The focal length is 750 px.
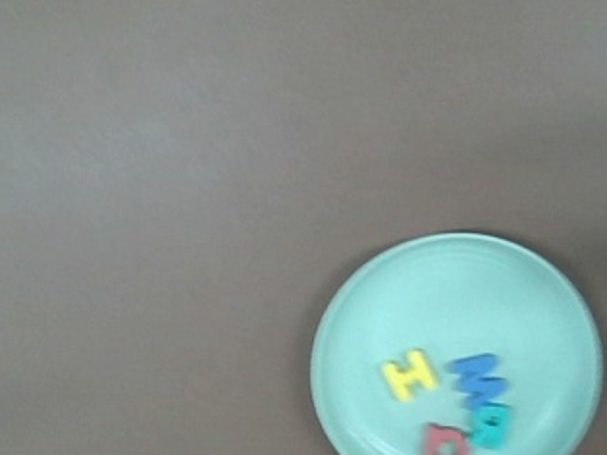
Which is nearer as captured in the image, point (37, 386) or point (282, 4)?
point (282, 4)

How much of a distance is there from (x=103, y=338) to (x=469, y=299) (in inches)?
10.65

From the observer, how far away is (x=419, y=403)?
537mm

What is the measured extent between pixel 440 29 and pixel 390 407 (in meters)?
0.269

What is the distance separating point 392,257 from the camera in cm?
51.7

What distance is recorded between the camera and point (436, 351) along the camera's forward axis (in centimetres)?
53.3

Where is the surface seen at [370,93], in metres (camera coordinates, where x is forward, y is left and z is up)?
(0.522, -0.047, 0.092)

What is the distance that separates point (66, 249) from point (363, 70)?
0.249 m

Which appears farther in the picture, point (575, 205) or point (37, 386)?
point (37, 386)

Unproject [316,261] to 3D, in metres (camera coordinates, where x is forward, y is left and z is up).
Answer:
(0.538, -0.010, -0.025)

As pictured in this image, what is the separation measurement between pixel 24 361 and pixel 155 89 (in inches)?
8.89

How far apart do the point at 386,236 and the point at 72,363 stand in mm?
253

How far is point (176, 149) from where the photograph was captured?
538 millimetres

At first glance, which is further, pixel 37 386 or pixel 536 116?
pixel 37 386

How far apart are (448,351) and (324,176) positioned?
0.154m

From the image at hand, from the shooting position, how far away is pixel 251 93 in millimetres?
529

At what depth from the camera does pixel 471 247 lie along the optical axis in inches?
20.21

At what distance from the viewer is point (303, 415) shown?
55.1 cm

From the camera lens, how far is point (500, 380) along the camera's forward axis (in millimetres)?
527

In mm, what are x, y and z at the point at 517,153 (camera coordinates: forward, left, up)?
(517, -149, 51)

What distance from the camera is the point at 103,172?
0.544 metres
